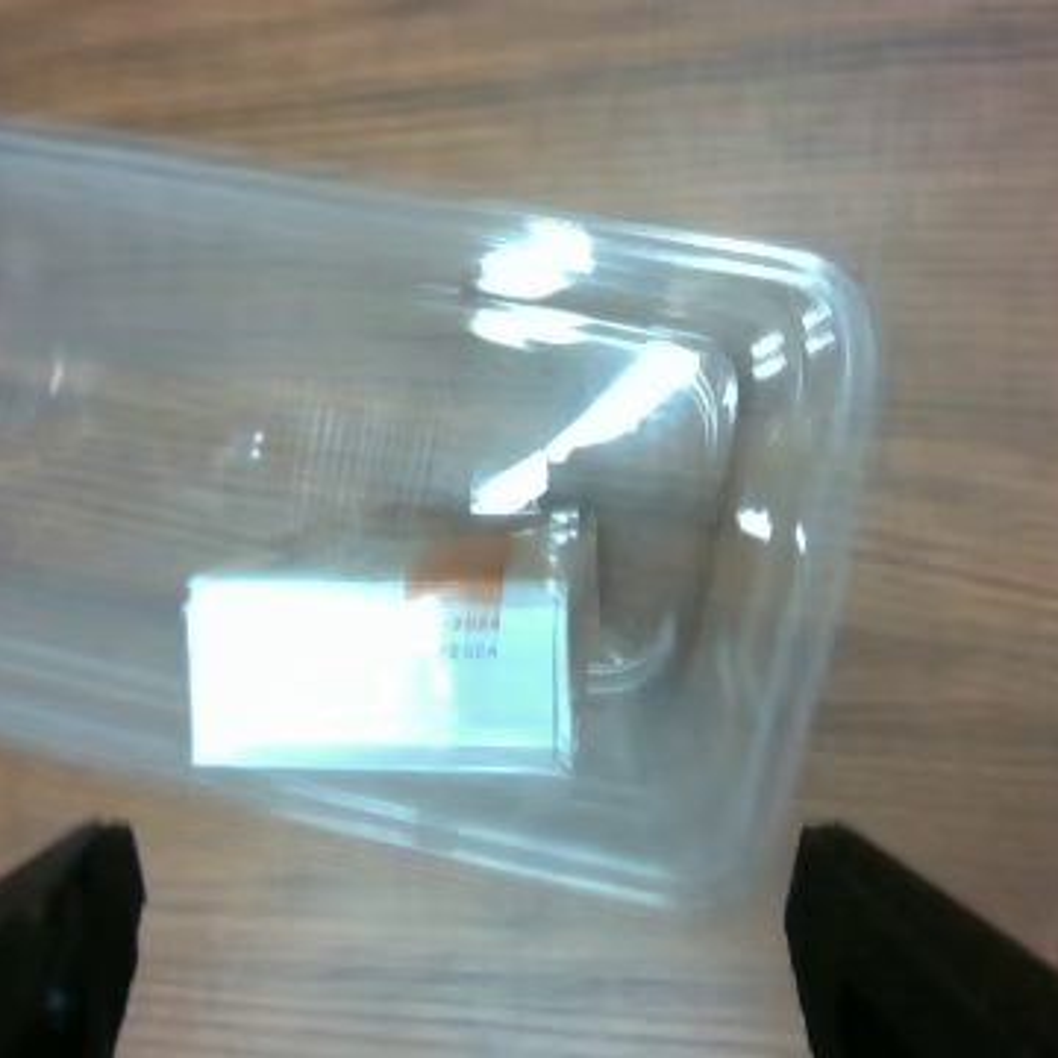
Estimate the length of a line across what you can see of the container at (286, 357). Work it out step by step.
Physical span ≈ 20.1 cm
Edge pixels: (111, 767), (210, 164)
Span in the image = √((210 - 111)² + (767 - 164)²) = 611 px
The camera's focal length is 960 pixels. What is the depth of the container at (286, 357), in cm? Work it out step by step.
Distance from the camera = focal length · physical span / span in the image = 960 · 20.1 / 611 = 31.6 cm
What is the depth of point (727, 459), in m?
0.280
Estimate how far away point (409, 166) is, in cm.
28.8
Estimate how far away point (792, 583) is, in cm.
28.0
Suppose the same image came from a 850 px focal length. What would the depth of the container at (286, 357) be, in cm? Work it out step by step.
Distance from the camera = focal length · physical span / span in the image = 850 · 20.1 / 611 = 28.0 cm
